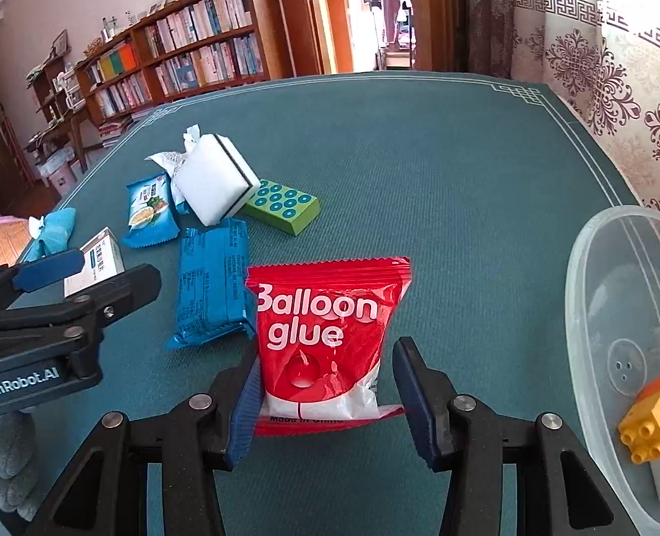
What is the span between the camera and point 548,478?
0.044 m

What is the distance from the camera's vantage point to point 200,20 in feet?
3.403

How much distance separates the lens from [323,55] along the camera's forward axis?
1265 mm

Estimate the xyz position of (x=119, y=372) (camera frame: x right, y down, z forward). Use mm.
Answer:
(-142, 71, 164)

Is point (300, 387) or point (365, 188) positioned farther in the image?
point (365, 188)

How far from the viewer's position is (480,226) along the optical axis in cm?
19.4

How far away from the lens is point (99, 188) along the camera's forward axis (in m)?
0.347

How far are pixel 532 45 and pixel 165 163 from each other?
2.711 feet

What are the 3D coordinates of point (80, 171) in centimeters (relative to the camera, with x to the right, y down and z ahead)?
(-236.5, -90.1, 210.6)

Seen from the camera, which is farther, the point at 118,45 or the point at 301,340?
the point at 118,45

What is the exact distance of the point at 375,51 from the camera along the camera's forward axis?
260.3cm

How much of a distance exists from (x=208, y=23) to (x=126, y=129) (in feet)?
3.297

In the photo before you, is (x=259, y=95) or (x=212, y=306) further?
(x=259, y=95)

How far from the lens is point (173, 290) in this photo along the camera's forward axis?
0.201m

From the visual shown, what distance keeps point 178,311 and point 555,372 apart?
0.212 metres

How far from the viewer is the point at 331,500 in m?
0.109

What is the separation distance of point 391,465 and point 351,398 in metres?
0.053
